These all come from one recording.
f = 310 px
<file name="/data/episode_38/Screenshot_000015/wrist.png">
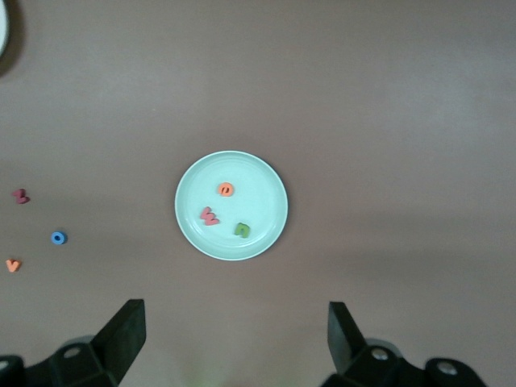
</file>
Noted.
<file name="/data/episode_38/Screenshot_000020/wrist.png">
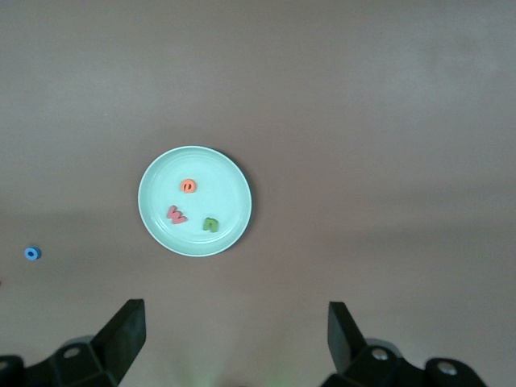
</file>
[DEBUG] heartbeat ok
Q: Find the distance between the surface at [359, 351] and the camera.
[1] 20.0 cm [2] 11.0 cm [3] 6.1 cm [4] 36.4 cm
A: 2
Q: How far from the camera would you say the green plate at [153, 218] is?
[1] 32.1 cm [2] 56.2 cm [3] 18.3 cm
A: 2
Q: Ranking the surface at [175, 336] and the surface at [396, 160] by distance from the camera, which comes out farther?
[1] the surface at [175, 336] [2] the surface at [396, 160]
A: 1
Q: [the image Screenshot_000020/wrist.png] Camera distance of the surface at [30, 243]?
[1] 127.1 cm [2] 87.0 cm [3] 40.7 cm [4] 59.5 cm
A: 4
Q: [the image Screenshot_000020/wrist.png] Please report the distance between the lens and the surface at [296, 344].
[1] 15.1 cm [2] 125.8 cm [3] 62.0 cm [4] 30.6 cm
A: 3
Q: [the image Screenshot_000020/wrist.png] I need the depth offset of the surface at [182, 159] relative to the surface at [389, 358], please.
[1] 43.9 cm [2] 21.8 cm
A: 1
